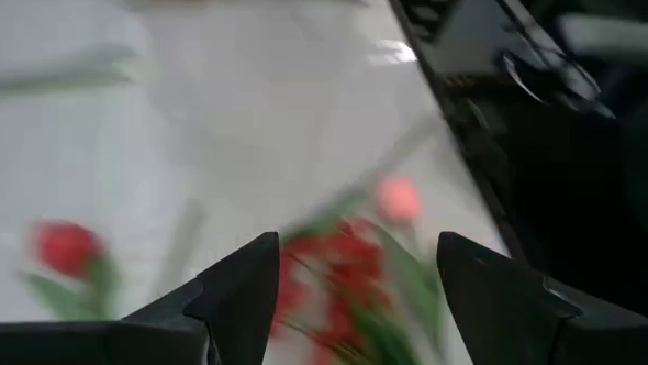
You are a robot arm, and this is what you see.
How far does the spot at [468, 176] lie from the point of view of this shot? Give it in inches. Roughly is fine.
15 in

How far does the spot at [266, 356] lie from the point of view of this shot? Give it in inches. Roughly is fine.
10 in

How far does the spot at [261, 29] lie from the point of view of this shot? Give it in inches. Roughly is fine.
18 in

